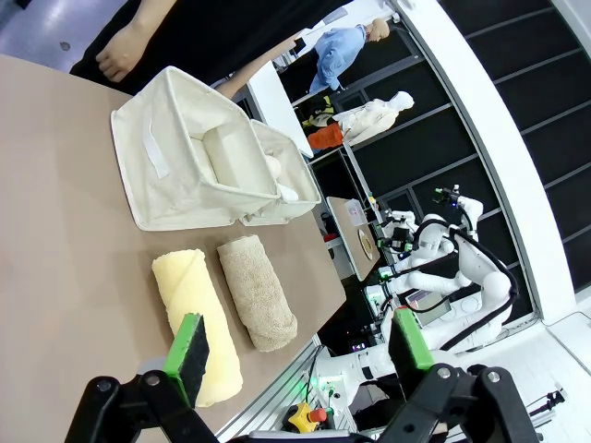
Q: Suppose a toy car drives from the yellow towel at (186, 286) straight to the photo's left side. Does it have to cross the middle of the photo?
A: no
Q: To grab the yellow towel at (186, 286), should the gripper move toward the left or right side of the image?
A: left
